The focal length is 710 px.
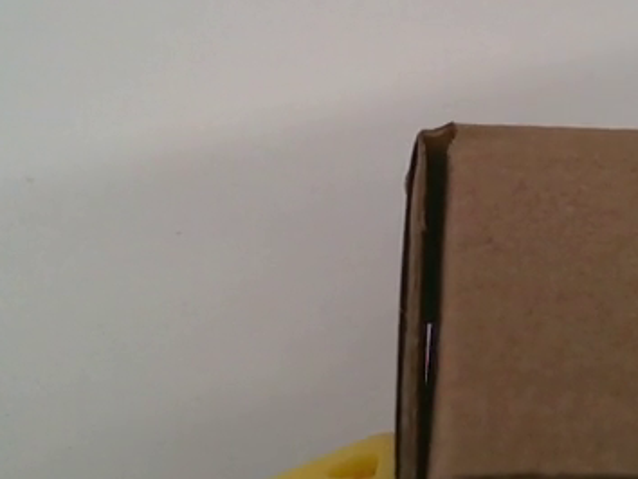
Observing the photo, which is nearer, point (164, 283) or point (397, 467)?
point (397, 467)

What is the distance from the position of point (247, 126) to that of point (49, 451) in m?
0.097

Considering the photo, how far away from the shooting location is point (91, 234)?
0.193 m

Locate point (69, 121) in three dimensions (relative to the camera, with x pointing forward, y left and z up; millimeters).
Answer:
(219, 73, 35)

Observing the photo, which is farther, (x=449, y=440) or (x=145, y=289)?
(x=145, y=289)

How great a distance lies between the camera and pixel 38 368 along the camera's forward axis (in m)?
0.172

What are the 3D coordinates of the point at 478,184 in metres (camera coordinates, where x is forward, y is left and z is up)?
(0.080, -0.018, 0.006)

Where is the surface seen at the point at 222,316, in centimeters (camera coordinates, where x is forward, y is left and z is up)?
(17.2, 2.2, -1.8)

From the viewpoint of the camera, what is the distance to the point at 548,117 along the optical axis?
0.192m

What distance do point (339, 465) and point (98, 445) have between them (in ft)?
0.303

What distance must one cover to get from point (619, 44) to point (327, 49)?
0.091 meters

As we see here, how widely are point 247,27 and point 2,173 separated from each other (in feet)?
0.280

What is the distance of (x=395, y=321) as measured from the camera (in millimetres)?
163

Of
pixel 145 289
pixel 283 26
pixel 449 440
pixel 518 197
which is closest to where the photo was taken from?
pixel 449 440

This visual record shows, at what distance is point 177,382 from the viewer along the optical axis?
0.164 m

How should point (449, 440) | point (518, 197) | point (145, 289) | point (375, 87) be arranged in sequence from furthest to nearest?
1. point (375, 87)
2. point (145, 289)
3. point (518, 197)
4. point (449, 440)

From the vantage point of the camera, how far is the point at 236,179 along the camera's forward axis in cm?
19.6

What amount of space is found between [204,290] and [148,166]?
47 mm

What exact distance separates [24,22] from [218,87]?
3.22 inches

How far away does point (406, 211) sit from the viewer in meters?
0.168

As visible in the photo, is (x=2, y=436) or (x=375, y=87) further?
(x=375, y=87)

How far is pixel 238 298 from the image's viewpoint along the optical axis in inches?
6.86

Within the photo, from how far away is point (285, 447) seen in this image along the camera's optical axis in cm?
15.1
